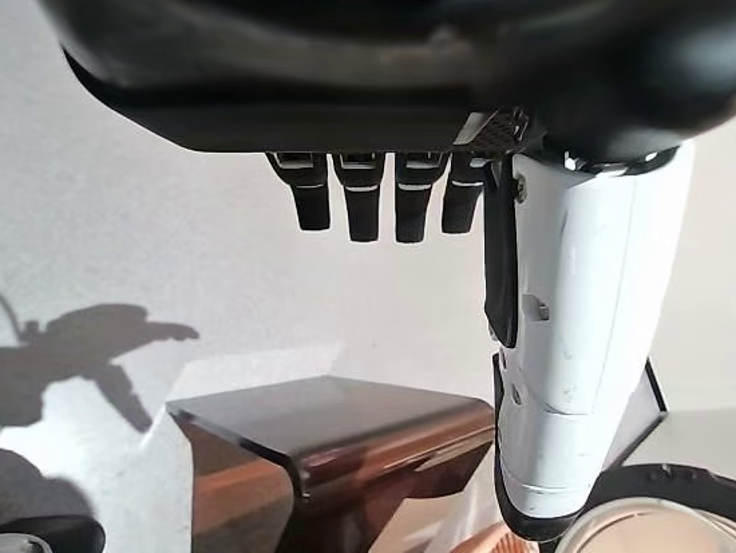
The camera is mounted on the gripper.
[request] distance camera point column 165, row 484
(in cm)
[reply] 60.8 centimetres
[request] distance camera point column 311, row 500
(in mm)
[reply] 336 millimetres
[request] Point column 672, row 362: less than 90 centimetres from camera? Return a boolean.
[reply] false
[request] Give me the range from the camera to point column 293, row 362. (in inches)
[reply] 29.9 inches
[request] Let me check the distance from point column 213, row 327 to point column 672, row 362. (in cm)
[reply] 165.4 centimetres
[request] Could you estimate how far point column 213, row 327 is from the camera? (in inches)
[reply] 27.2 inches
